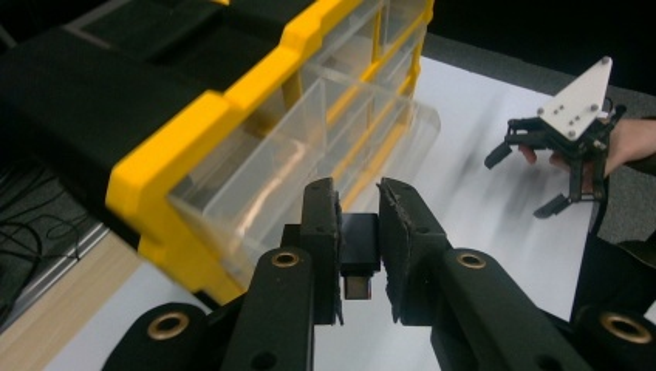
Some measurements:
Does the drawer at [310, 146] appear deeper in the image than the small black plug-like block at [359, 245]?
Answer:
Yes
